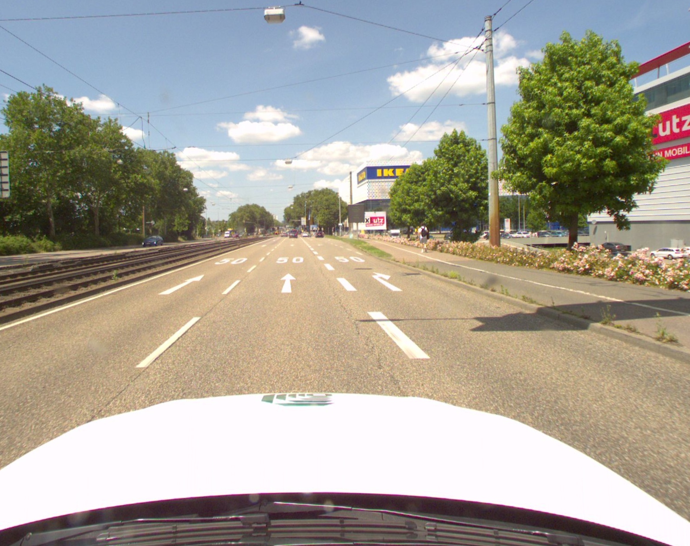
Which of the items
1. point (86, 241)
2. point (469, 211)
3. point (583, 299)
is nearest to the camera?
point (583, 299)

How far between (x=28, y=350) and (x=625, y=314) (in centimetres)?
918

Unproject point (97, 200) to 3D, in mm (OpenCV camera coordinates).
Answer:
(-31673, -8972, 50927)

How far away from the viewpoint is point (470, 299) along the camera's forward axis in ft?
34.2

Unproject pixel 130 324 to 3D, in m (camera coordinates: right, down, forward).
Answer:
(-3.86, 0.91, 7.45)

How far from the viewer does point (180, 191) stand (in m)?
75.1

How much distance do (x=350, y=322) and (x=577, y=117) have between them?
10.6 meters

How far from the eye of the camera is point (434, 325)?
7.54 metres

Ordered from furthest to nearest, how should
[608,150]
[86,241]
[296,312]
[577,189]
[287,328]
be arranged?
[86,241] > [577,189] > [608,150] > [296,312] > [287,328]

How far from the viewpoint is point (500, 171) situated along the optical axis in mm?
15953

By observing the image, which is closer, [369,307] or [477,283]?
[369,307]

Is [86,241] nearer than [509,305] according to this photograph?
No

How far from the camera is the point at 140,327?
724 centimetres

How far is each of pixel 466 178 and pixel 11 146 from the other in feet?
128

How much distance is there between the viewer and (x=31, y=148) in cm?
3744

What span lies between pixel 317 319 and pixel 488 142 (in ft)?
56.0

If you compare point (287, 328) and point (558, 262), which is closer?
point (287, 328)

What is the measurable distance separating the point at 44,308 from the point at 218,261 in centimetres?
1544

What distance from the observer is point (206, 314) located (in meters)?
8.25

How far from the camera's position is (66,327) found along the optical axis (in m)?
7.22

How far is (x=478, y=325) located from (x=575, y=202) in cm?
992

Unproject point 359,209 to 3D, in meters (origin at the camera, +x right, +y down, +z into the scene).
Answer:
(1.80, -9.44, 65.01)

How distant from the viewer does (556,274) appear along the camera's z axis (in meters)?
13.5
